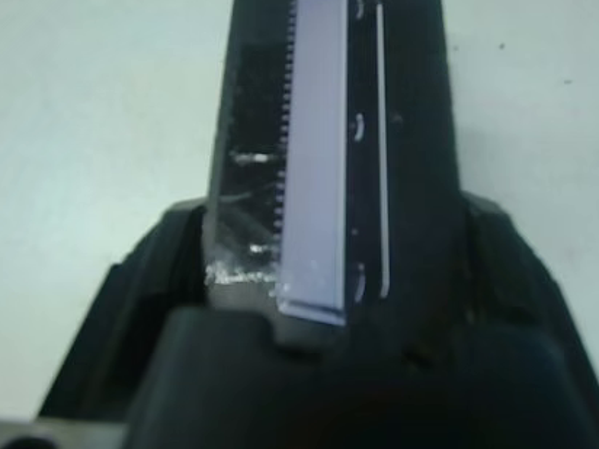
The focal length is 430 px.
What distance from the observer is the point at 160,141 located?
18.0 centimetres

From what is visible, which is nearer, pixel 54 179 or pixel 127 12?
pixel 54 179

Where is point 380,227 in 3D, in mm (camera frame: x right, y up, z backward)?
(17, -1, -88)

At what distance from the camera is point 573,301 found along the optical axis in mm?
150

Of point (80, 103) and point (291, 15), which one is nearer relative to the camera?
point (291, 15)

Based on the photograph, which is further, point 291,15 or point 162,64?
point 162,64

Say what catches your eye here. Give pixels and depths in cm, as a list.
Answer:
- pale strip [322,150]: 9.4 cm

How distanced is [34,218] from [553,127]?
0.21 meters

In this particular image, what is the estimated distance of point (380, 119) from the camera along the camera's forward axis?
0.10 metres

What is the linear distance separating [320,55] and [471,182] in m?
0.09

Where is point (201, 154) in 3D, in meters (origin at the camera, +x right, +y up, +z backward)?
(-0.039, 0.028, -0.177)

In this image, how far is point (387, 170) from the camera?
0.09m

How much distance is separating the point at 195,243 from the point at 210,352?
42mm

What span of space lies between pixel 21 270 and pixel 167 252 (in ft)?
0.35

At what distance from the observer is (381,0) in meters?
0.11

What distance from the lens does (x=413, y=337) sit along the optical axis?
3.13 inches

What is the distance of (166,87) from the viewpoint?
189 millimetres

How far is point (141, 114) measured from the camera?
0.18m
